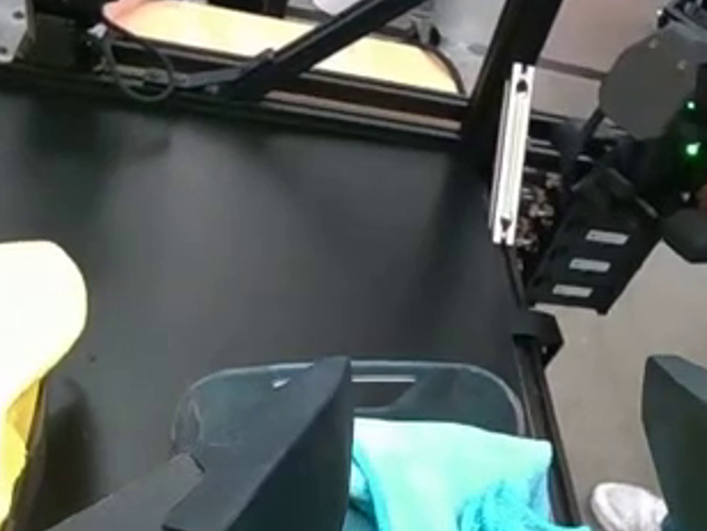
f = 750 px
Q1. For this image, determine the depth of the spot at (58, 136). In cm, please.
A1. 59.5 cm

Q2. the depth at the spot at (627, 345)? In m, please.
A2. 1.738 m

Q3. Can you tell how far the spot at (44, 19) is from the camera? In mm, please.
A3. 596 mm

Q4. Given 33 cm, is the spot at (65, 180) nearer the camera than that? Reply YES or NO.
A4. NO

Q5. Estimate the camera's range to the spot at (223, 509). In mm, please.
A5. 65 mm

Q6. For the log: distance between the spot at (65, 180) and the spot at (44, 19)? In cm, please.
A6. 13.2 cm

